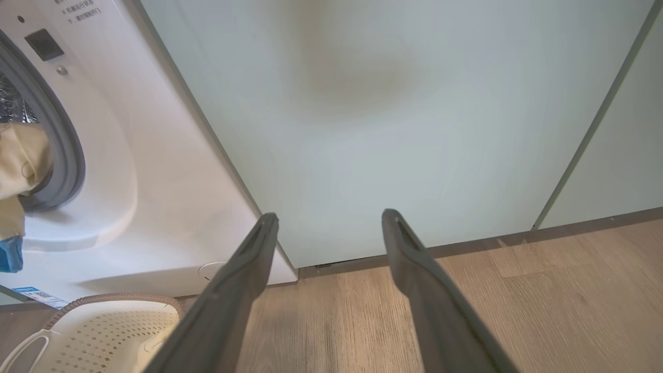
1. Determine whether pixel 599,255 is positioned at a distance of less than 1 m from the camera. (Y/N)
Y
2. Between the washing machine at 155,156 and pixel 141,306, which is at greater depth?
Pixel 141,306
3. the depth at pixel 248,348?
0.452 m
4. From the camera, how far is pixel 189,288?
0.487 m
